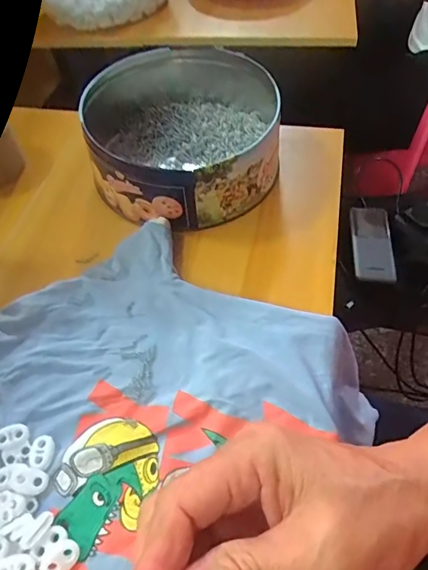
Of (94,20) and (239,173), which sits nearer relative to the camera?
(239,173)

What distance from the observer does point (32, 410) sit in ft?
1.05

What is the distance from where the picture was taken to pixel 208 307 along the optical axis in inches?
14.21

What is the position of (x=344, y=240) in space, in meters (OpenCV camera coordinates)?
(0.175, -0.060, 0.611)

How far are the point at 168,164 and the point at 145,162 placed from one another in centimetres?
2.5

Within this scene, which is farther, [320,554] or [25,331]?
[25,331]

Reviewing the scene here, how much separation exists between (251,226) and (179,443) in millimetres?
207

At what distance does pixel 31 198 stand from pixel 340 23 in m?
0.56

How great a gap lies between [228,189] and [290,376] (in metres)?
0.17

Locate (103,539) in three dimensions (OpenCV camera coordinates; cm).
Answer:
(-6.6, 15.3, 27.3)

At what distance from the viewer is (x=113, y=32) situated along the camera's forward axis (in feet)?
2.25

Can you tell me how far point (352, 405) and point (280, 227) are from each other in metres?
0.17

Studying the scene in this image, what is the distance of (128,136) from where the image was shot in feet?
1.62

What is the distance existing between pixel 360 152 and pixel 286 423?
66.8cm

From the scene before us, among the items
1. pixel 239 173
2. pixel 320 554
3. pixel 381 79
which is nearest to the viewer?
pixel 320 554

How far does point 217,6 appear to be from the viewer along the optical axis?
699 mm

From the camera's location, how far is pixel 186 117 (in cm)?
50.0

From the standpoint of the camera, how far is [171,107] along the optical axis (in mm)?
515

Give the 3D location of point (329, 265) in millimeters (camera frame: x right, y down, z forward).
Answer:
(99, -17, 390)

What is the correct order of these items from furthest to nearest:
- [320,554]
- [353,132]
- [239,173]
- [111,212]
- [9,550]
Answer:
[353,132]
[111,212]
[239,173]
[9,550]
[320,554]

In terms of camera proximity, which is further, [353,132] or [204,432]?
[353,132]

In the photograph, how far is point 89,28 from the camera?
674mm

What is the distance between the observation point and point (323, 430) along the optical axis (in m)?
0.30
